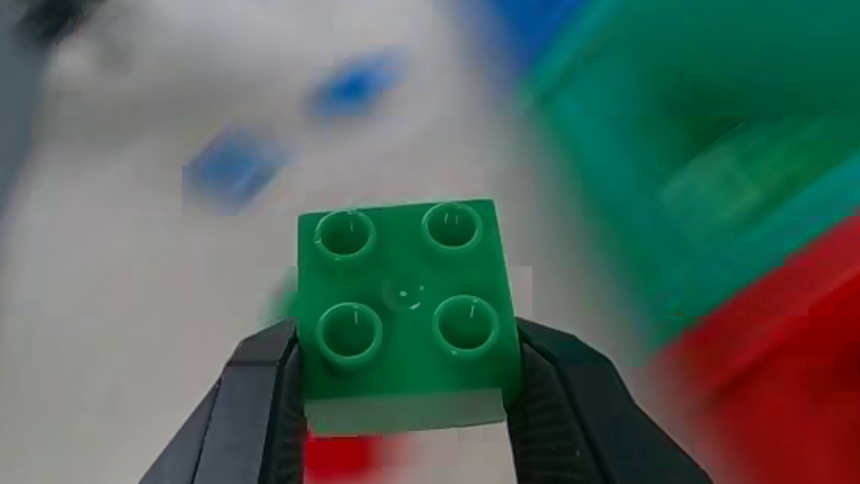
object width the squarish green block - 3.2 centimeters
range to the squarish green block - 9.3 centimeters
